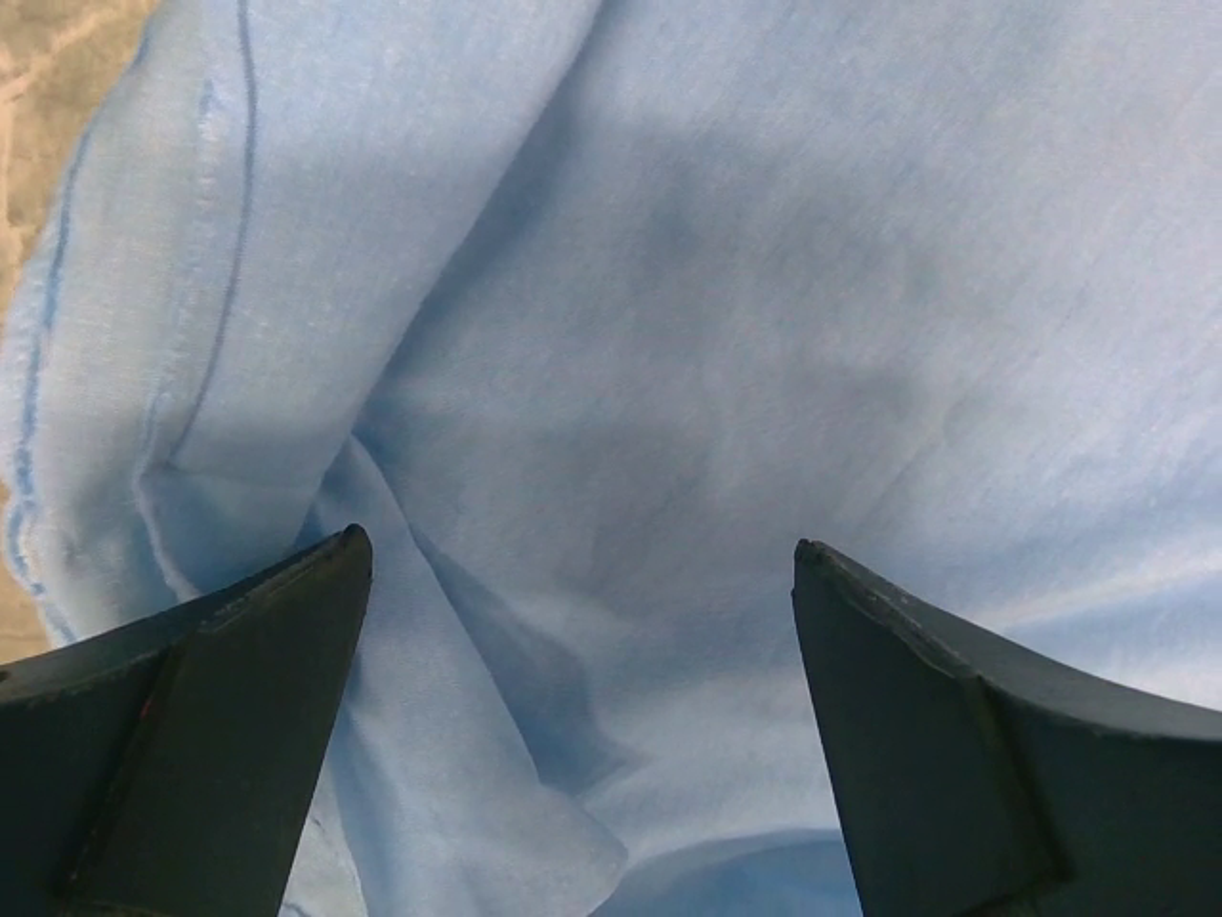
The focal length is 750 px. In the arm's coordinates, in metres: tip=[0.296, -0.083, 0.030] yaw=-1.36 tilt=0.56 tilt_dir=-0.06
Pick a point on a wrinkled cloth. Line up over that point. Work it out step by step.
Wrinkled cloth: pixel (608, 300)
Going straight down, the gripper lands at: (567, 510)
Gap right in the picture ≈ 0.009 m
Gap up in the picture ≈ 0.046 m
Picture right, in the arm's axes = (cos(yaw), sin(yaw)) = (cos(-1.36), sin(-1.36)) = (0.209, -0.978)
Picture up, in the arm's axes = (-sin(yaw), cos(yaw)) = (0.978, 0.209)
Move = gap right × picture right + gap up × picture up = 0.009 × (0.209, -0.978) + 0.046 × (0.978, 0.209) = (0.047, 0.001) m
Goal = tip + move = (0.296, -0.083) + (0.047, 0.001) = (0.343, -0.082) m
Length of the move = √(0.047² + 0.001²) = 0.047 m
Lined up already (within 0.02 m)? 0.047 ≥ 0.02, so no
